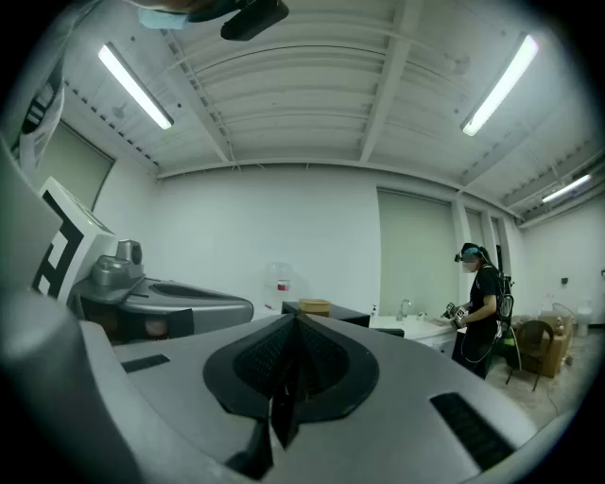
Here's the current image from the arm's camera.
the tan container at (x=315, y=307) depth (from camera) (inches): 27
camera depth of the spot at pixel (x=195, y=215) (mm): 1841
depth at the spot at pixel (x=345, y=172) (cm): 176
